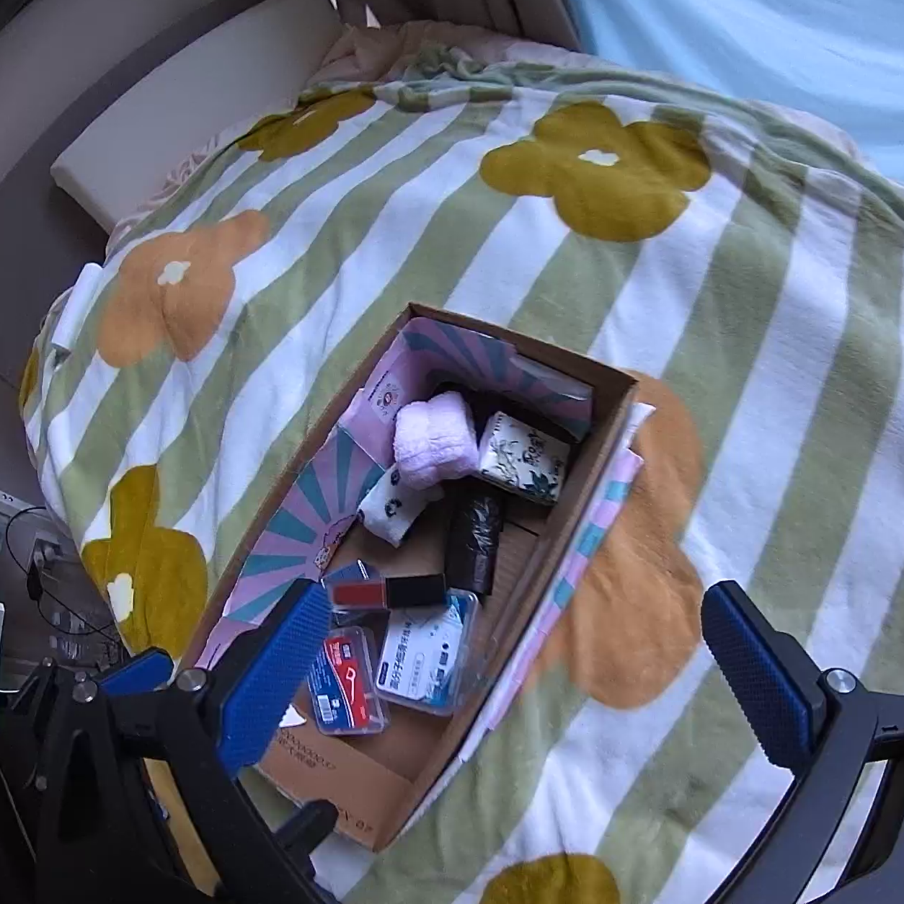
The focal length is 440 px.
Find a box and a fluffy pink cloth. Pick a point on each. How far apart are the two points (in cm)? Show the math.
Box: pixel (377, 778), depth ≈ 23.1 cm
Fluffy pink cloth: pixel (433, 443), depth ≈ 27.9 cm
Difference in the image plane ≈ 23.0 cm
Depth difference = 27.9 - 23.1 = 4.8 cm
Total distance = √(difference in the image plane² + depth difference²) = √(23.0² + 4.8²) = 23.5 cm
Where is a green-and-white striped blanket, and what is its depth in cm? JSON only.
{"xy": [862, 443], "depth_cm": 28.8}
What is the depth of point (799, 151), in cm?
36.1
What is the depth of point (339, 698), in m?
0.260
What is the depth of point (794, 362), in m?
0.318
